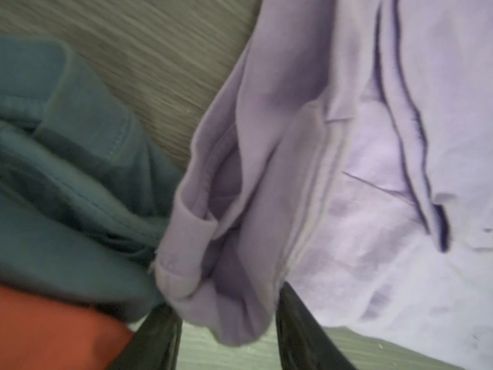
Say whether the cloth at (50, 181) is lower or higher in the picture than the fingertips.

In the picture, the cloth at (50, 181) appears higher than the fingertips.

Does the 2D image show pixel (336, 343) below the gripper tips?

Yes.

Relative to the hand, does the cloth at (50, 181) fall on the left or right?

I'd say left.

